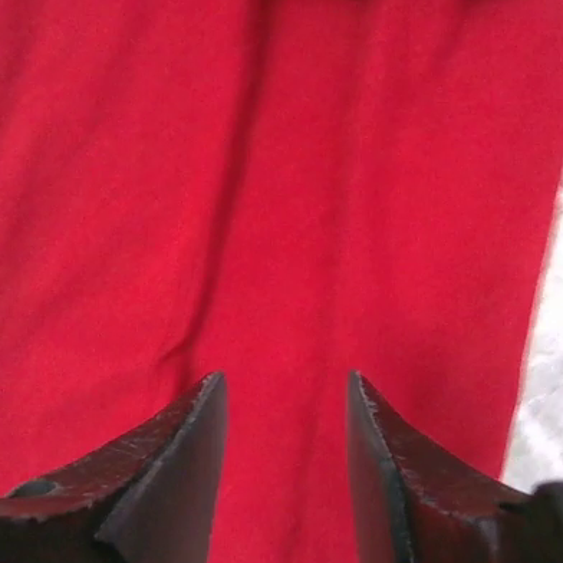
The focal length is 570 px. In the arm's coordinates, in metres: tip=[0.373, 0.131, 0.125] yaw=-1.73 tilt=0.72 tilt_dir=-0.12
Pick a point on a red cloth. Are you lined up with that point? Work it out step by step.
Red cloth: pixel (282, 183)
Going straight down, the gripper lands at: (304, 321)
Gap right in the image ≈ -0.010 m
Gap up in the image ≈ 0.060 m
Image right, in the arm's axes = (cos(yaw), sin(yaw)) = (cos(-1.73), sin(-1.73)) = (-0.159, -0.987)
Image up, in the arm's axes = (-sin(yaw), cos(yaw)) = (0.987, -0.159)
Move = gap right × image right + gap up × image up = -0.010 × (-0.159, -0.987) + 0.060 × (0.987, -0.159) = (0.061, 0.000) m
Goal = tip + move = (0.373, 0.131) + (0.061, 0.000) = (0.434, 0.131) m
Distance to move = √(0.061² + 0.000²) = 0.061 m
Lined up (within 0.02 m)? 0.061 ≥ 0.02, so no
